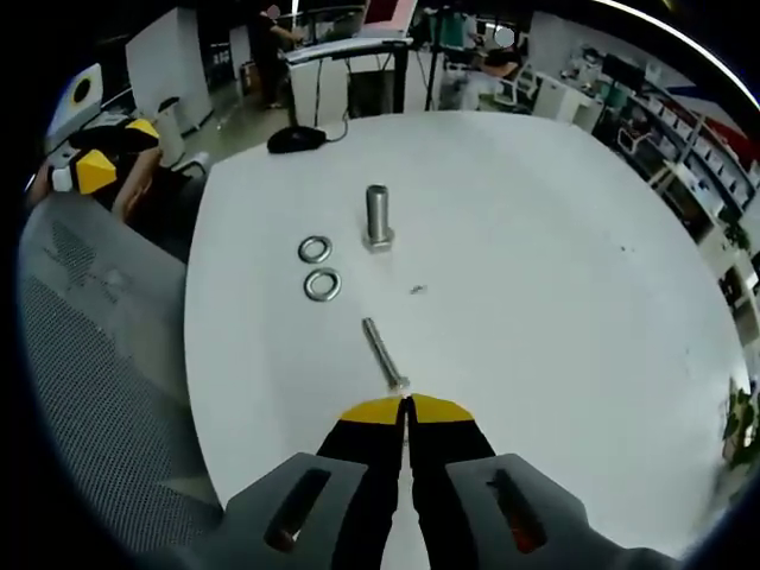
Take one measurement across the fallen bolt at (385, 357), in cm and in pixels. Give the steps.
Physical span ≈ 6.6 cm
Edges: (365, 317), (401, 389)
Span in pixels = √((401 − 365)² + (389 − 317)²) = 80 px
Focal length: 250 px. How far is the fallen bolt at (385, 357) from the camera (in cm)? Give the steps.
Distance from the camera = focal length × physical span ÷ span in pixels = 250 × 6.6 ÷ 80 = 20.6 cm
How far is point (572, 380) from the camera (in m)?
0.181
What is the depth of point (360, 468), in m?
0.057
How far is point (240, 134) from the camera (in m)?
2.045
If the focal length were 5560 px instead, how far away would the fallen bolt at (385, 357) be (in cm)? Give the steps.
Distance from the camera = focal length × physical span ÷ span in pixels = 5560 × 6.6 ÷ 80 = 458.7 cm
